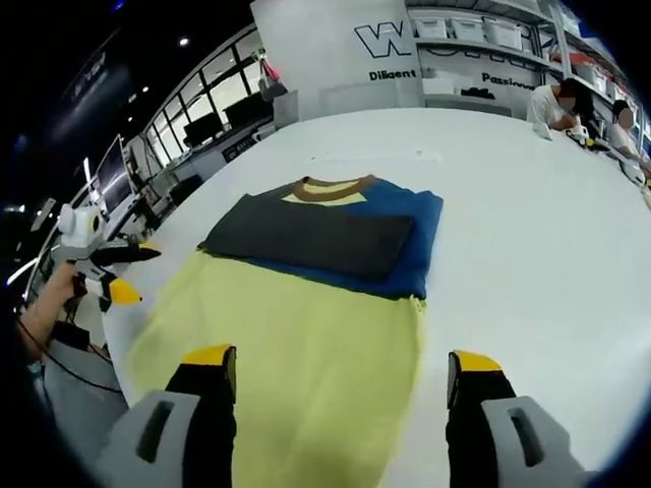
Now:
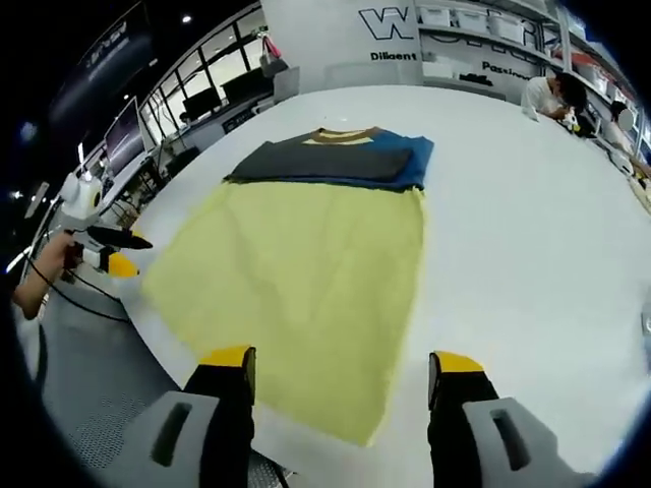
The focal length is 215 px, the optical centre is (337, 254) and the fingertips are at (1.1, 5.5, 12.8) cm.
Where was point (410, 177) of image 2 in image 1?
[408, 272]
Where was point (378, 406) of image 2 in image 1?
out of view
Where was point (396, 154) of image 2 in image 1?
[392, 228]
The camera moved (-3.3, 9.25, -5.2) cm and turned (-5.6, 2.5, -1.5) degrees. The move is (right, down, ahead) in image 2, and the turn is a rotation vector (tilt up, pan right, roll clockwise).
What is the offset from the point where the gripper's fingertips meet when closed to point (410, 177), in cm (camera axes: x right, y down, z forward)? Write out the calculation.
In image 1: (408, 272)
Lens distortion: too large to triangulate
Depth by eye ≈ 23.4 cm
Right of the camera ≈ 8.7 cm
Down from the camera ≈ -9.2 cm
From the fingertips = (right, down, depth) - fingertips = (8.7, -9.2, 23.4) - (1.1, 5.5, 12.8) = (7.6, -14.7, 10.6) cm
Between the fingers? no
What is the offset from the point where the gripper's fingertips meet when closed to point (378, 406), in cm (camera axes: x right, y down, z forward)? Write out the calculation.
In image 1: out of view, so can't triangulate
Depth by eye ≈ 10.9 cm
Right of the camera ≈ 2.6 cm
Down from the camera ≈ 9.7 cm
From the fingertips = (right, down, depth) - fingertips = (2.6, 9.7, 10.9) - (1.1, 5.5, 12.8) = (1.5, 4.2, -1.9) cm
Between the fingers? no
